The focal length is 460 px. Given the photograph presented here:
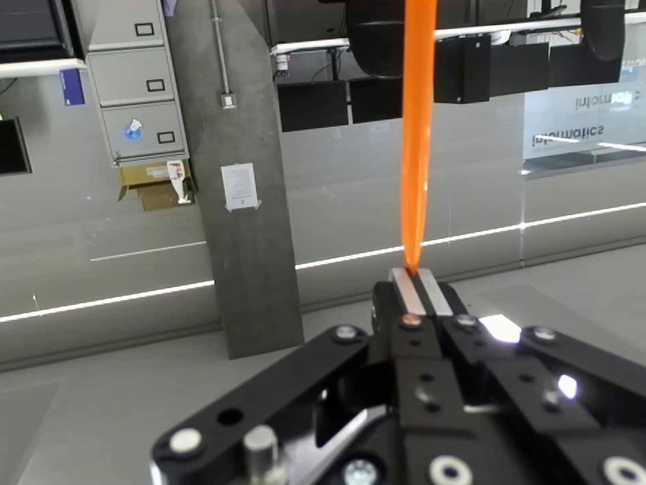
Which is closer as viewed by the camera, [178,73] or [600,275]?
[178,73]

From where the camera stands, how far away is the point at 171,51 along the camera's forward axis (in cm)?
269.1

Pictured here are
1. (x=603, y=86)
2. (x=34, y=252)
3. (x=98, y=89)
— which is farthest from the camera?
(x=603, y=86)

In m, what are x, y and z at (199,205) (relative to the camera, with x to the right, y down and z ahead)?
(-0.800, -0.242, 2.998)

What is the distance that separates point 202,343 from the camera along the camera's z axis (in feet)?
11.64

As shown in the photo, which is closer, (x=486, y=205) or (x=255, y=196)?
(x=255, y=196)

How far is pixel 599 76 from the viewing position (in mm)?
3551

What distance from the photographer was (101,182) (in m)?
3.21

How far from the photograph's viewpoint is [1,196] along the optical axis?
122.76 inches

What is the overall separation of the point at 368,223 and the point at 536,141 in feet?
5.24

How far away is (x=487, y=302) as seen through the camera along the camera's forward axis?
3.58 meters

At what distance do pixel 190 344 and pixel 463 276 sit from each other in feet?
7.82

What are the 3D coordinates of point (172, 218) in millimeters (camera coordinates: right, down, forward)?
(-1101, -179, 3382)

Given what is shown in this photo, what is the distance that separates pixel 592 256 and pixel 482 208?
1189 mm

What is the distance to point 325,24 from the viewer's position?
121.14 inches

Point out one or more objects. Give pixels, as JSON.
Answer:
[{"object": "orange straw", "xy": [418, 133]}]

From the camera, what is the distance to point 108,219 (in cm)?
329.4

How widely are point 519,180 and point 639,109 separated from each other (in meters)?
1.20
